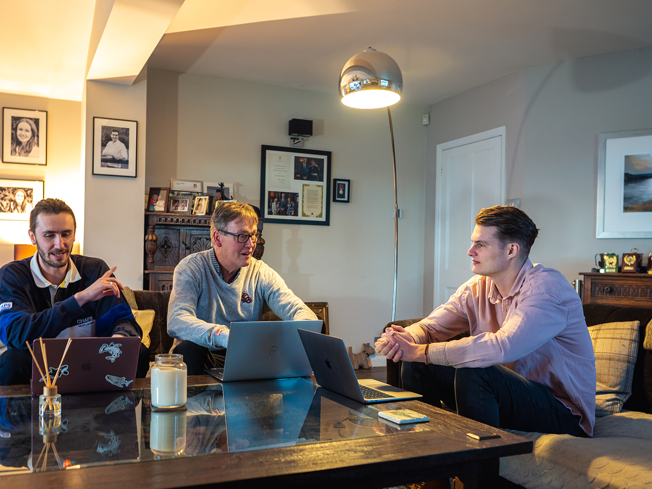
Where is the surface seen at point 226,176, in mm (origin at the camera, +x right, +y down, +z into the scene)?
(-908, -617, 5012)

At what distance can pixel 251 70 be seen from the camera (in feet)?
15.8

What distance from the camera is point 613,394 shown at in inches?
87.4

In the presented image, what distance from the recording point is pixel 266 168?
16.9 feet

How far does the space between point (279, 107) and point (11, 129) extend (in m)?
2.43

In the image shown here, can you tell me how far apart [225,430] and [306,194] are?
13.8 feet

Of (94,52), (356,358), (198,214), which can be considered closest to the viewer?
(94,52)

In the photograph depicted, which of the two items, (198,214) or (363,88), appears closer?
(363,88)

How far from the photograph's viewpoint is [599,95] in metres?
4.47

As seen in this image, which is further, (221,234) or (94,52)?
(94,52)

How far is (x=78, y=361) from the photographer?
58.1 inches

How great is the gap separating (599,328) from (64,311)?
2.14 meters

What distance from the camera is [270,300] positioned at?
2.57m

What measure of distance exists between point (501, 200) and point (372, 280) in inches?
57.9

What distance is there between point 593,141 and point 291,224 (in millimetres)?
2618

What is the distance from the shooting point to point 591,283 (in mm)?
4117

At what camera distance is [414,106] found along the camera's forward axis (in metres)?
5.87

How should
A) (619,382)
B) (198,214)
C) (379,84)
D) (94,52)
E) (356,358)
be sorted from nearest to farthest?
(619,382)
(379,84)
(94,52)
(198,214)
(356,358)

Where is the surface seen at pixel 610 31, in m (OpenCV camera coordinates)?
(1.98, -1.49, 4.03)

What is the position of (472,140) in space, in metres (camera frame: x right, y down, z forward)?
(1.36, -0.97, 5.28)

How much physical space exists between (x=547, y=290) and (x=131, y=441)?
1.38m

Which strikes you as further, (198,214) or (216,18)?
(198,214)

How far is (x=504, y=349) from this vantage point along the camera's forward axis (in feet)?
5.75
